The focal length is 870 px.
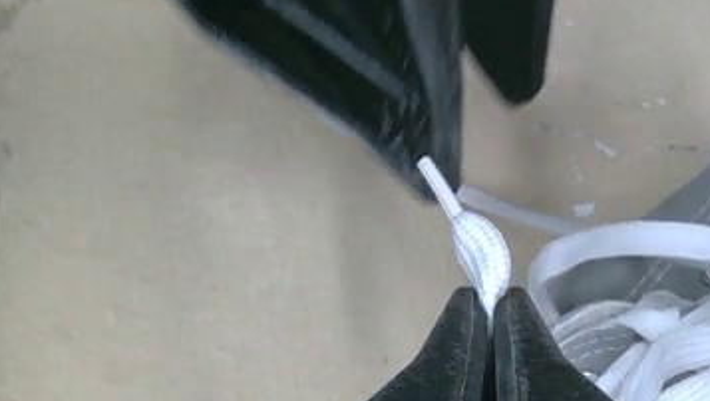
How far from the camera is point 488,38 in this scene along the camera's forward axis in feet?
0.77

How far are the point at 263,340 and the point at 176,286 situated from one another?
0.04 m

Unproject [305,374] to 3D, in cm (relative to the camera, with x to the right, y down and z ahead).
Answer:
(-1.5, 5.7, 28.7)

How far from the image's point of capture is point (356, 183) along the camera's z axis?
0.987 feet

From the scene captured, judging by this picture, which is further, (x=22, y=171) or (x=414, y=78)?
(x=22, y=171)

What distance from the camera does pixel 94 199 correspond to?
0.33 meters

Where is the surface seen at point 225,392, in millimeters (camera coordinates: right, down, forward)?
(-41, 63, 294)

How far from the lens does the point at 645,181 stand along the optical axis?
0.27 meters

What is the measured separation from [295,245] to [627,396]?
0.14 meters

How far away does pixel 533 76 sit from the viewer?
23.5cm

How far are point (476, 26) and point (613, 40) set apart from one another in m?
0.08

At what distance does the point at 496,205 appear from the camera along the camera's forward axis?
0.28m

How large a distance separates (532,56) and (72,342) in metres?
0.19

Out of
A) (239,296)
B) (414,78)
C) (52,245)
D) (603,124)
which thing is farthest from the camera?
(52,245)

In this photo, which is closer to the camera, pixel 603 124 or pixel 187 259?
pixel 603 124

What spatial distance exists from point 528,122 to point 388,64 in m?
0.11

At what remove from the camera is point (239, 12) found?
7.80 inches

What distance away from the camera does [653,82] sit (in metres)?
0.28

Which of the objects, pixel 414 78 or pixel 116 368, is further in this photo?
pixel 116 368

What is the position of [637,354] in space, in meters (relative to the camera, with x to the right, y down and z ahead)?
(0.067, 0.037, 0.196)

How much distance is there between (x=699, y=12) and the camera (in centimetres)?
28.1

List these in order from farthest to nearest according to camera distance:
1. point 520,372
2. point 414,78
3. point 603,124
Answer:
point 603,124, point 414,78, point 520,372

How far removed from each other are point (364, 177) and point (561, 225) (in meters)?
0.07
